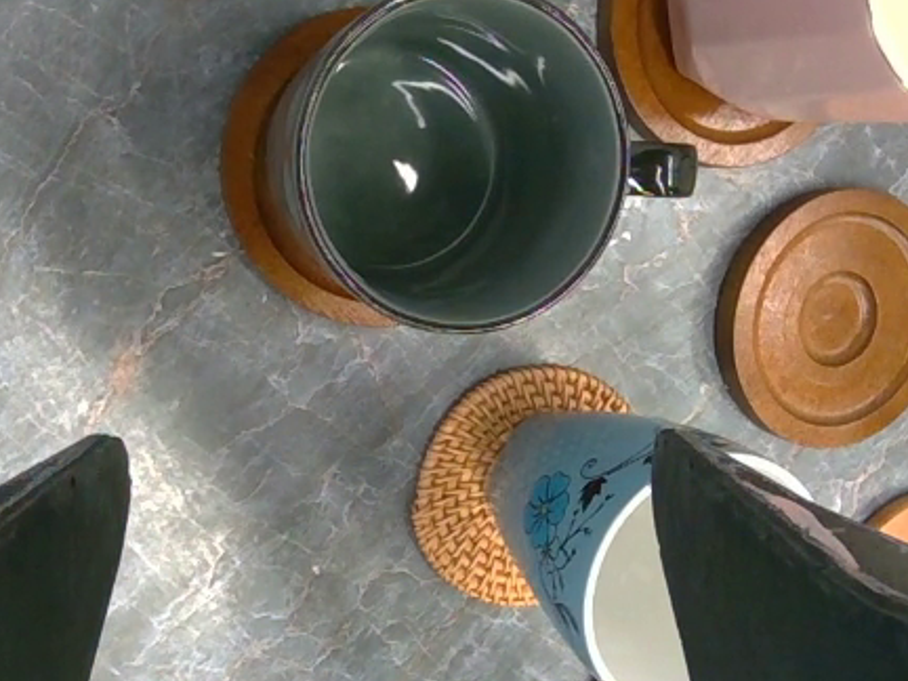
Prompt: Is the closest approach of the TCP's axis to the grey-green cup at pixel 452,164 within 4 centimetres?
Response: No.

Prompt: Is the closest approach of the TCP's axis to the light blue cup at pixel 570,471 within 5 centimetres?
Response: No.

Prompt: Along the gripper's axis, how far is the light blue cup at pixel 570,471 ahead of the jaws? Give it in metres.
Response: 0.063 metres.

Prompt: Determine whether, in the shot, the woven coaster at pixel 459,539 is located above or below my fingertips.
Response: Below.

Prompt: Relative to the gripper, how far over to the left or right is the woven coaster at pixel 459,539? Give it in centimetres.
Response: 2.7 centimetres right.

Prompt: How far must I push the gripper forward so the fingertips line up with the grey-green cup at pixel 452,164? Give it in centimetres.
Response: 16.7 centimetres.

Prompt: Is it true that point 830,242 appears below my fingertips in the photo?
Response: No.

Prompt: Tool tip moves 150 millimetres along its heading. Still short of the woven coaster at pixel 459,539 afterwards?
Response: No.

